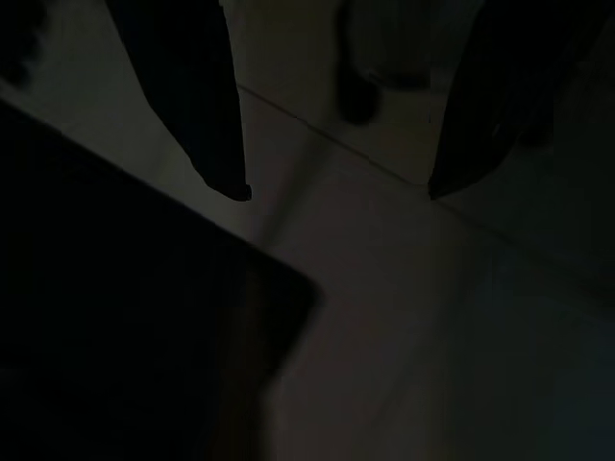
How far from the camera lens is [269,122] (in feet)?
2.134

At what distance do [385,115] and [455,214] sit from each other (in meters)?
0.208

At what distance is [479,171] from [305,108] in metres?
0.587

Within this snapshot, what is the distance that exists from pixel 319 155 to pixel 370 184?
0.101m

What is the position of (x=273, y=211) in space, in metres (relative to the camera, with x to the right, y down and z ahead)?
(-0.060, -0.043, 0.670)

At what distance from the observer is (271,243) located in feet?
2.223

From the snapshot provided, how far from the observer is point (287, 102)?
2.112 ft

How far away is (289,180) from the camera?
0.660m

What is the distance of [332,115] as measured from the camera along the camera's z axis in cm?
64.0

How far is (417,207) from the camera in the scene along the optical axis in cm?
65.5

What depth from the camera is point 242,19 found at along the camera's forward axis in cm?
63.8

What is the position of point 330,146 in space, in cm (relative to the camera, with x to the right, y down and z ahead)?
(3.8, -15.3, 64.7)

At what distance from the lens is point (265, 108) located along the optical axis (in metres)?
0.648

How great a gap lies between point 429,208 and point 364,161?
0.451 ft

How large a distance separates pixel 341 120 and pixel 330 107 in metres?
0.030

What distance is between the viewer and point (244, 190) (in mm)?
110

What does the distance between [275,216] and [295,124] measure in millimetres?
161

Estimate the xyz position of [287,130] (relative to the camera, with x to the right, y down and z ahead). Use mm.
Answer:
(-34, -181, 649)
